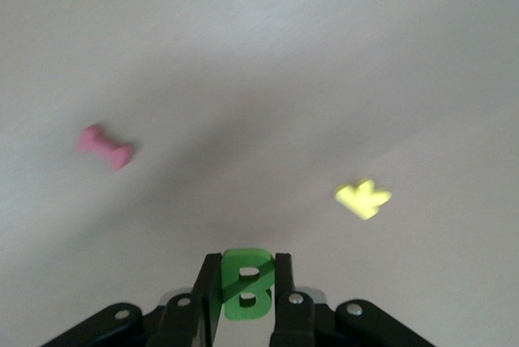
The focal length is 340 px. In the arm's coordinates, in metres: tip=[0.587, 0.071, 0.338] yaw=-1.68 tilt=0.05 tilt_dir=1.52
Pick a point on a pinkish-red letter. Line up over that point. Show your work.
Pinkish-red letter: pixel (105, 147)
Spot straight below the gripper: (248, 270)
Offset right in the picture ≈ -0.099 m
Offset up in the picture ≈ 0.053 m
Picture right, in the arm's axes = (cos(yaw), sin(yaw)) = (cos(-1.68), sin(-1.68)) = (-0.109, -0.994)
Picture up, in the arm's axes = (-sin(yaw), cos(yaw)) = (0.994, -0.109)
Move = offset right × picture right + offset up × picture up = -0.099 × (-0.109, -0.994) + 0.053 × (0.994, -0.109) = (0.063, 0.093) m
New position = tip + move = (0.587, 0.071) + (0.063, 0.093) = (0.650, 0.164) m
Distance to move = √(0.063² + 0.093²) = 0.112 m
Lined up to begin with (within 0.02 m)? 0.112 ≥ 0.02, so no
